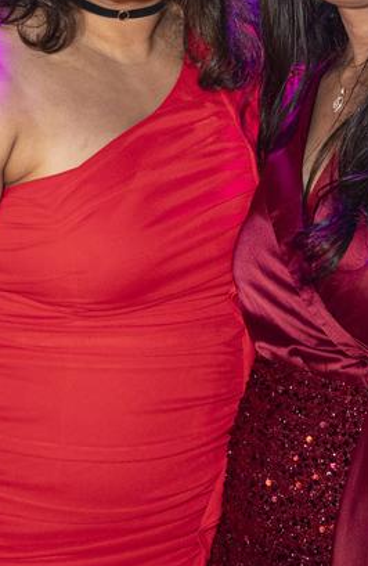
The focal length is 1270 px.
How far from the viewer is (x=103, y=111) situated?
1.77 meters

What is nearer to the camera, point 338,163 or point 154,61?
point 338,163

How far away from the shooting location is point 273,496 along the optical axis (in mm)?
1642

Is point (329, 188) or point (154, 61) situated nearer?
point (329, 188)

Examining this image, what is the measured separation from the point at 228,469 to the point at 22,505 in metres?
0.29

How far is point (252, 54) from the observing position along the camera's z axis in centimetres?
200

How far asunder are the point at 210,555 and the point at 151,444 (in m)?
0.18

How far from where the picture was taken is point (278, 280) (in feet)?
5.29

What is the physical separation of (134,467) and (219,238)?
0.33 m

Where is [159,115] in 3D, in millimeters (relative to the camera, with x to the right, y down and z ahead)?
(-35, -241, 1818)

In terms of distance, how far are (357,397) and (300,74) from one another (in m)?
0.56

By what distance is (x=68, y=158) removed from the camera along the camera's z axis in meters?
1.70

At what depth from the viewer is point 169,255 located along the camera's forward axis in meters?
1.73

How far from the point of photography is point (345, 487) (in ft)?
5.15

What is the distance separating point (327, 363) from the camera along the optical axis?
1575mm

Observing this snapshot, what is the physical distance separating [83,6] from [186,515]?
0.75 meters

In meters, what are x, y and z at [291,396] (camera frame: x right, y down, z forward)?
(0.13, 0.14, 1.62)

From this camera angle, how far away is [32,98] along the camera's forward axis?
5.54 ft

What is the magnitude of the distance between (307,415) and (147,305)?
29 cm

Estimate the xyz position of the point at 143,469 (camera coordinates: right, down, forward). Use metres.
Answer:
(-0.06, 0.25, 1.79)
